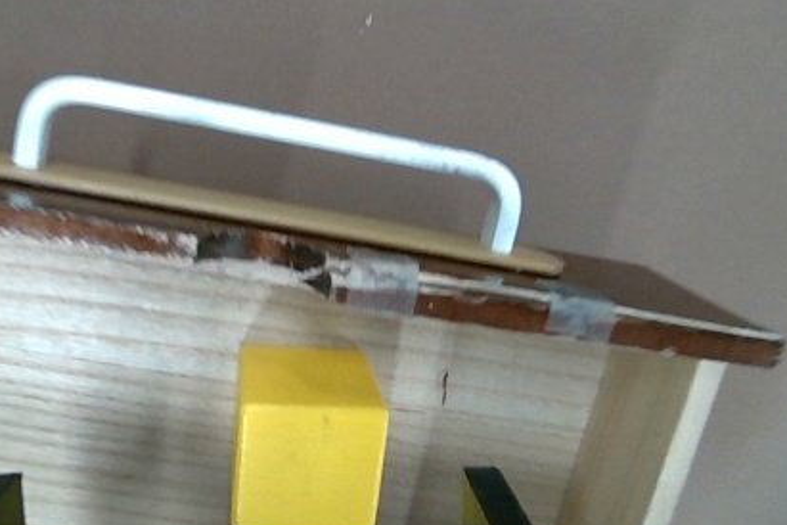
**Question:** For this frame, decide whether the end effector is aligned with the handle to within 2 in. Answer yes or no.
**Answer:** No.

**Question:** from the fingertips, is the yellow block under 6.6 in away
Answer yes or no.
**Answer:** Yes.

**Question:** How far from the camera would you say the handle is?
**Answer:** The distance from the camera to the handle is 8.9 in.

